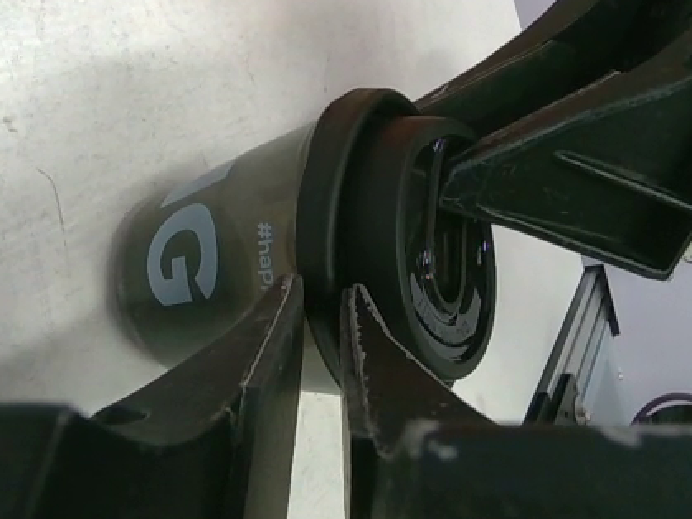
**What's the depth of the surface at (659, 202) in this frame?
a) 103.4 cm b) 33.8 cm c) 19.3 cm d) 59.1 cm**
c

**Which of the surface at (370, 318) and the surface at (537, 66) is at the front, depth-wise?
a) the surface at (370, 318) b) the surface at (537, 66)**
a

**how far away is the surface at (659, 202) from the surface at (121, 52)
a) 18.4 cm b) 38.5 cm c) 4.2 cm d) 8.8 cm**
a

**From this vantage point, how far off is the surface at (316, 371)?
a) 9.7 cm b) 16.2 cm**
b

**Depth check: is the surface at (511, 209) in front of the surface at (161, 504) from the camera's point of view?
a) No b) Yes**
a

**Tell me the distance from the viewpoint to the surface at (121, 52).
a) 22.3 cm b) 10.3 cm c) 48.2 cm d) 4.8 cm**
a

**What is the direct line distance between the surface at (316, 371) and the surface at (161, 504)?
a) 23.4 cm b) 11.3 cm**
b

